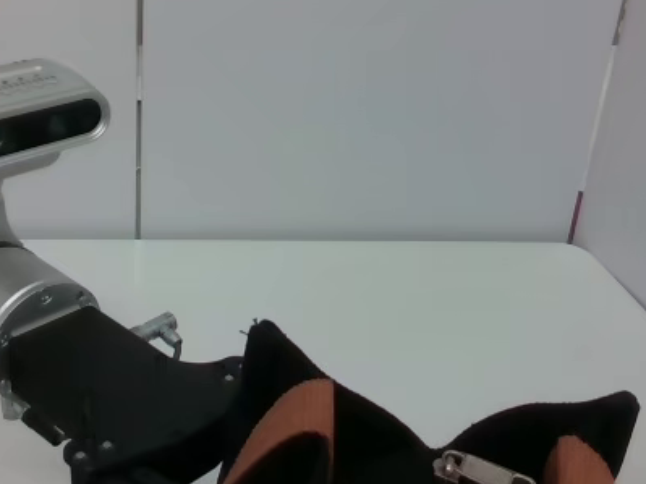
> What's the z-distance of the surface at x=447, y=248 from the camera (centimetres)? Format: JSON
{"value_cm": 87.9}
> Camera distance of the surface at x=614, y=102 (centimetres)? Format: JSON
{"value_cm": 85.0}
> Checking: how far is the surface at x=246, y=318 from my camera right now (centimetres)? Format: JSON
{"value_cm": 73.1}
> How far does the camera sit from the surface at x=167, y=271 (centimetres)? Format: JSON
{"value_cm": 78.4}
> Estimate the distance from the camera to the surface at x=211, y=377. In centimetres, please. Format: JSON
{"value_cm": 36.4}
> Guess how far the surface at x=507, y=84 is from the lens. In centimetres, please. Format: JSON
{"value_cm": 84.1}
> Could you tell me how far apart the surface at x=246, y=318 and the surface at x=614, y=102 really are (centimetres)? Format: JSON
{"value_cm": 37.5}
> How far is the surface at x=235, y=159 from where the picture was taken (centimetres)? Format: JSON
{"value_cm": 82.6}
